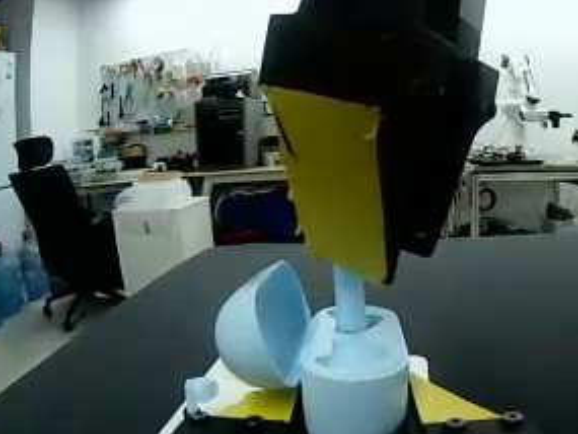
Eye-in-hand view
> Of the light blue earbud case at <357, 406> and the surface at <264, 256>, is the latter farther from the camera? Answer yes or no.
yes
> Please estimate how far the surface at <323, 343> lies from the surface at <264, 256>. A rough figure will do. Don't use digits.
two feet
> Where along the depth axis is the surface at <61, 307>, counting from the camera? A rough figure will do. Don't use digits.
eight feet
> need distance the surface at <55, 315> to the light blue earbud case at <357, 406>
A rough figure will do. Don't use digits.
nine feet
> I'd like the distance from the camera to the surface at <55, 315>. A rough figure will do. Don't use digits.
eight feet
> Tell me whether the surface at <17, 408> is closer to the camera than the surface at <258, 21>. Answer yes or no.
yes
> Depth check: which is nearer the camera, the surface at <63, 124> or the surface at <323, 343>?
the surface at <323, 343>
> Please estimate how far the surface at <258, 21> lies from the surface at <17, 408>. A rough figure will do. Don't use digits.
eleven feet
